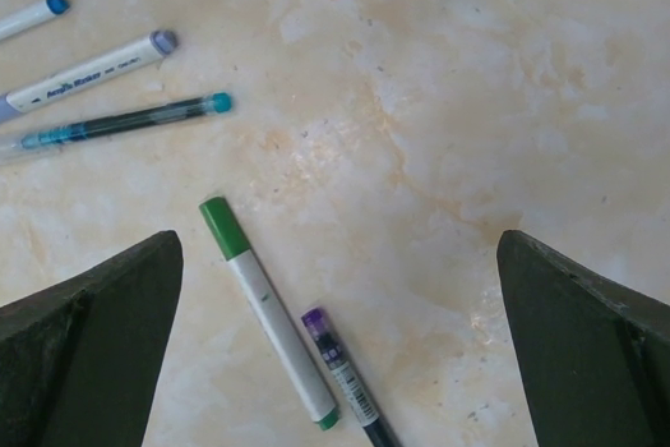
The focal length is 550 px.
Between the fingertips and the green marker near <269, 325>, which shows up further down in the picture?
In the picture, the green marker near <269, 325> appears further down.
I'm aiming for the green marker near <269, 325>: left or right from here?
I'm going with left.
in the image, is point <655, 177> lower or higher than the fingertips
Point <655, 177> is higher in the image.
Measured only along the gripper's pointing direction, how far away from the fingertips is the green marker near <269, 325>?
33 mm or so.
